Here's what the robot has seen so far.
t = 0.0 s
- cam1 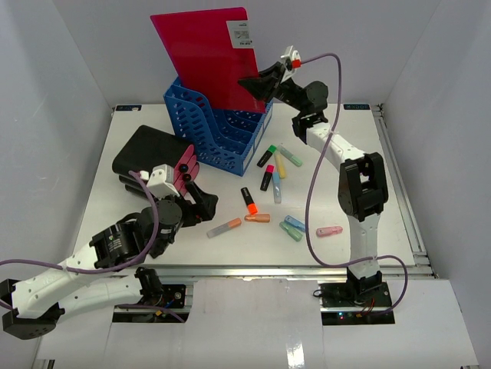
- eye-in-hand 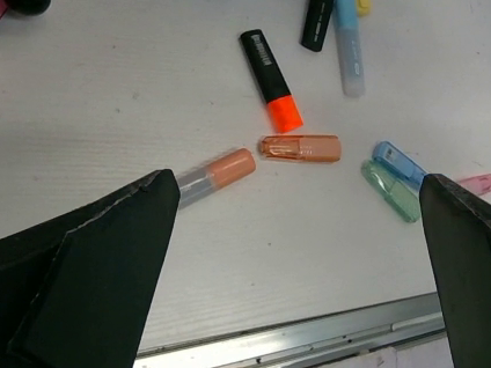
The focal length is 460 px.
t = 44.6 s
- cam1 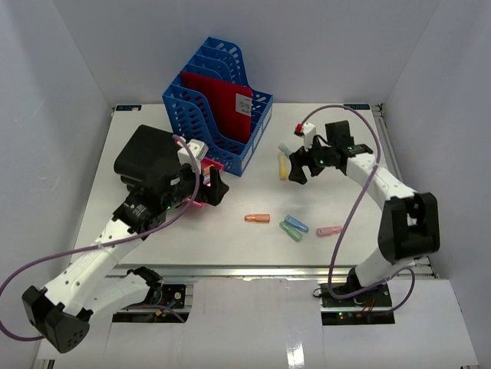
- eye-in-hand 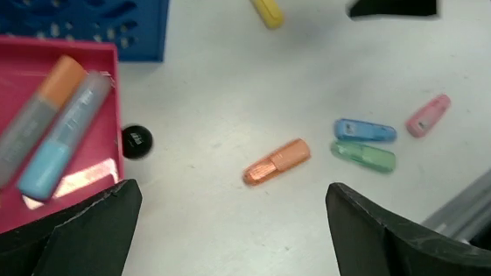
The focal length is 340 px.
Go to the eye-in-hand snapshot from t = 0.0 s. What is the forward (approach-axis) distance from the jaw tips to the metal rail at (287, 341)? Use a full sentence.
The gripper's remaining advance to be level with the metal rail at (287, 341) is 0.03 m.
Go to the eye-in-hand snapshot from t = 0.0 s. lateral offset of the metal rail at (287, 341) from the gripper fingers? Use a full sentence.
Seen from the wrist camera, the metal rail at (287, 341) is offset from the fingertips by 0.02 m left.
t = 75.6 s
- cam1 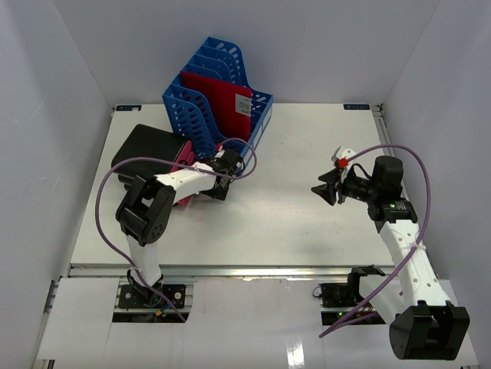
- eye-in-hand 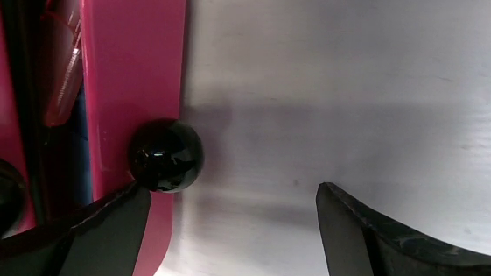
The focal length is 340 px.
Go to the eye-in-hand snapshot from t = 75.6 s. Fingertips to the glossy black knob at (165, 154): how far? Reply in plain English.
Distance from the fingertips to the glossy black knob at (165, 154): 0.03 m.
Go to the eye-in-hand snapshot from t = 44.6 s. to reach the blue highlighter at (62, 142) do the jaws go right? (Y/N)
N.
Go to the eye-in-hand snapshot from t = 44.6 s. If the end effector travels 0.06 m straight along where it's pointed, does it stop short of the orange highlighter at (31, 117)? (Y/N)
Y.
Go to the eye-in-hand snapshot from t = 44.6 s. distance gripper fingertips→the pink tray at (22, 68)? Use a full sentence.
The separation between the fingertips and the pink tray at (22, 68) measures 0.24 m.
